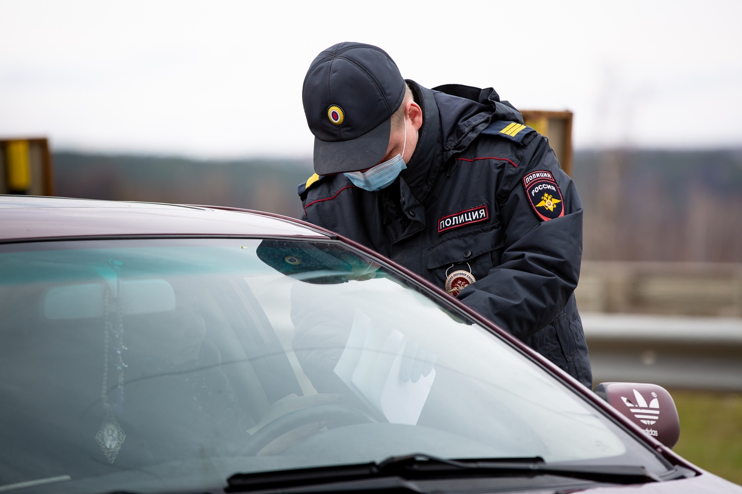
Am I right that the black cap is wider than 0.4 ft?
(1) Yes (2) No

1

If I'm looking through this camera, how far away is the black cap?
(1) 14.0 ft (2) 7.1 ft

2

